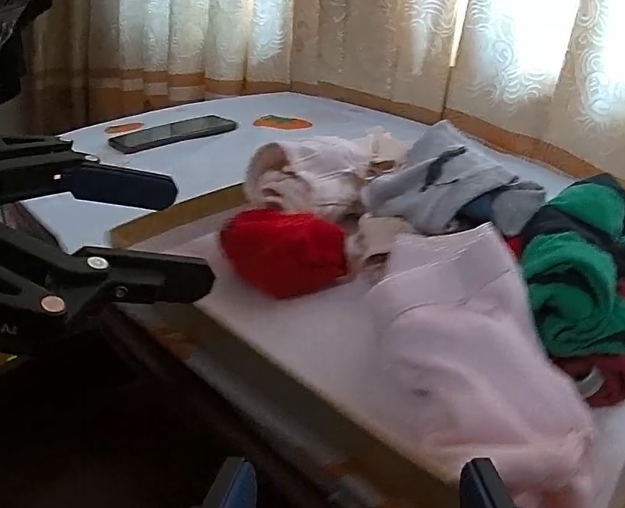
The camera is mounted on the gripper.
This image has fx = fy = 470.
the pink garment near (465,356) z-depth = 18.2 cm
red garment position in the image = (285,249)
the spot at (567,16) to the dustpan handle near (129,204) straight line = no dustpan handle in view
